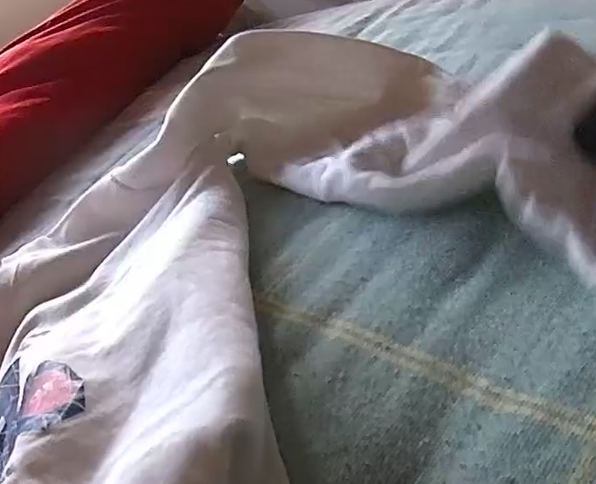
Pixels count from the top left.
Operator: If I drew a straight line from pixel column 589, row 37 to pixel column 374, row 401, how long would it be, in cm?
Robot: roughly 27.3 centimeters
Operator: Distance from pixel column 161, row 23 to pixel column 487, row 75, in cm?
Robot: roughly 55.2 centimeters
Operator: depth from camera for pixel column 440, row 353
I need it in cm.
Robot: roughly 18.3 centimeters
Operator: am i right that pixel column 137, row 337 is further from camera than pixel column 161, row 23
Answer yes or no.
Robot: no
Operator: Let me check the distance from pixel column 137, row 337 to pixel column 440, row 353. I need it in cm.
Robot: roughly 8.9 centimeters
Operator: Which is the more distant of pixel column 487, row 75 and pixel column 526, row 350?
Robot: pixel column 487, row 75
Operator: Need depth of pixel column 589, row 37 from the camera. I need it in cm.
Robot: roughly 33.4 centimeters
